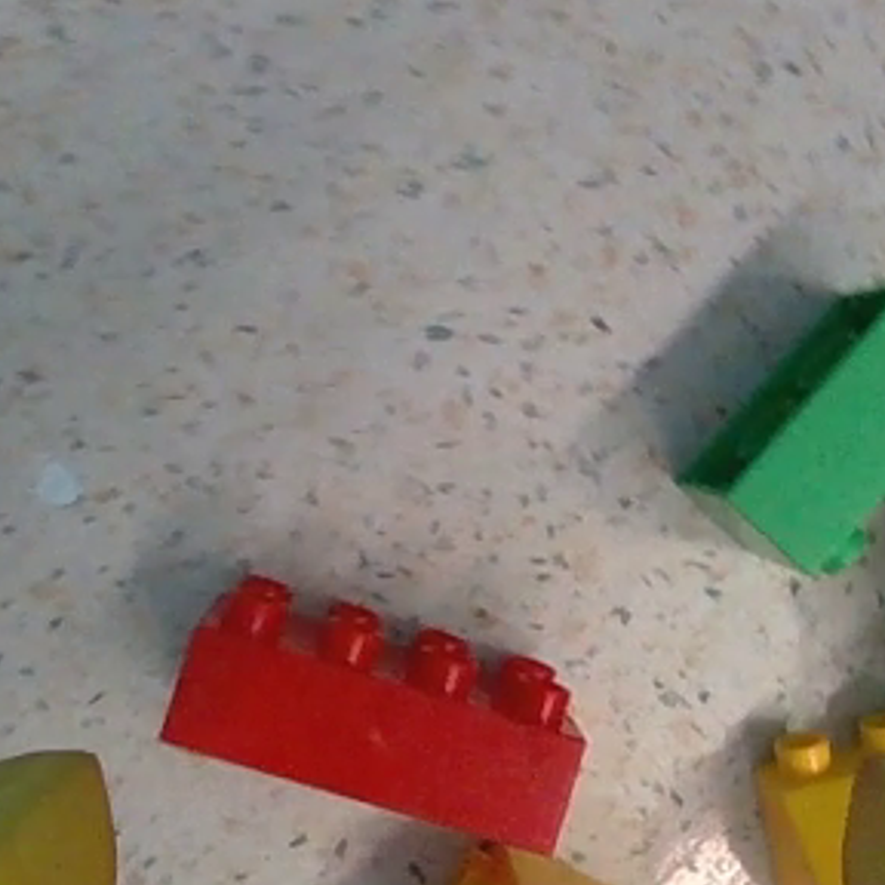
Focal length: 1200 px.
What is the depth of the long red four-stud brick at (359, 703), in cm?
18.3
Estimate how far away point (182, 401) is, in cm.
21.3
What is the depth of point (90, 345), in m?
0.212
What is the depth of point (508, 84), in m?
0.218
